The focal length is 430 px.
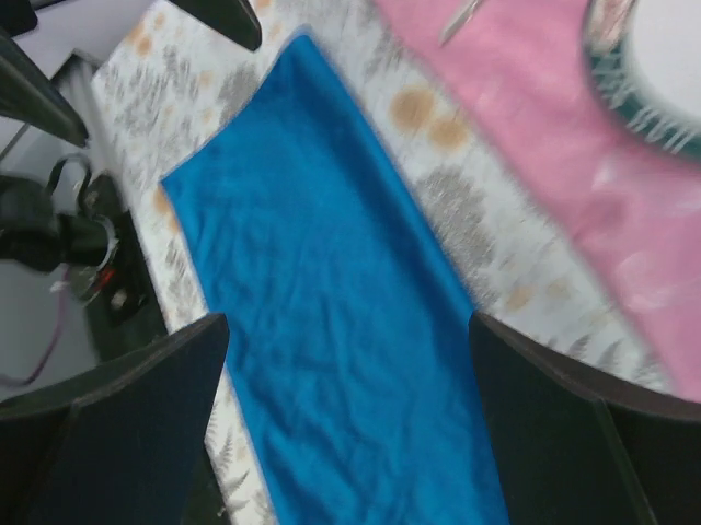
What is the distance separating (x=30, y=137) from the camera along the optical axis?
2.217 feet

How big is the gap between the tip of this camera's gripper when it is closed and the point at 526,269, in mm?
203

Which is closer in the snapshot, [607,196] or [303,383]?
[607,196]

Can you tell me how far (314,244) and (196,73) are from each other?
10.86 inches

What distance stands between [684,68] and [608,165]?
7.4 cm

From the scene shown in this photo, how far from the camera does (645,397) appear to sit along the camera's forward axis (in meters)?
0.076

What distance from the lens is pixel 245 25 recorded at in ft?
0.651

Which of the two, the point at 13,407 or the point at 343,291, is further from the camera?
the point at 343,291

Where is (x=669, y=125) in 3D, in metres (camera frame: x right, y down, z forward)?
(0.197, -0.088, 0.263)

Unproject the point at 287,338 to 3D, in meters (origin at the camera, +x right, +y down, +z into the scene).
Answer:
(-0.058, 0.065, 0.392)

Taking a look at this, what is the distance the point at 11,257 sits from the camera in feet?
1.377

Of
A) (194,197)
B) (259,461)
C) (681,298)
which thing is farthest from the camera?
(194,197)

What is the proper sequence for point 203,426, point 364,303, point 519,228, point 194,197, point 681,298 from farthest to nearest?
1. point 194,197
2. point 364,303
3. point 519,228
4. point 681,298
5. point 203,426

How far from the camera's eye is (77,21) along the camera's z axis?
58.2 cm

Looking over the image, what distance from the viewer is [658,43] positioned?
27.6 cm

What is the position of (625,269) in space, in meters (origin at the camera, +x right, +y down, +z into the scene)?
(0.170, 0.001, 0.264)

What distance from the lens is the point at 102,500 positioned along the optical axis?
0.075 m

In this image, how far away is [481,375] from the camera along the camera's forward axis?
134 millimetres

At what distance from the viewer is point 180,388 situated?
0.107m

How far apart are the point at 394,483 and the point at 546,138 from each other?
0.279 metres

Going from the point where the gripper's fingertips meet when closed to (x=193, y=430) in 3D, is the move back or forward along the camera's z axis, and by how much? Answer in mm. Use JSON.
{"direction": "back", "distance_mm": 33}

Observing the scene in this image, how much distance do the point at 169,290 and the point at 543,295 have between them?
0.379 metres

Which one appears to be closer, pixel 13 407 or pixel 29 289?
pixel 13 407

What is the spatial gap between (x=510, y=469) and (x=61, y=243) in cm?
50.4

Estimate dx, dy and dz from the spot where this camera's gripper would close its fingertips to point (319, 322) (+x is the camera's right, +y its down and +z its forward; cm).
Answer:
(-2.6, 2.9, 22.9)

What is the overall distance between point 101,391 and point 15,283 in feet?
2.349

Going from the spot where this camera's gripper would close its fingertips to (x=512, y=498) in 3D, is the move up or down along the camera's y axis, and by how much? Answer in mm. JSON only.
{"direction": "down", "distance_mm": 40}
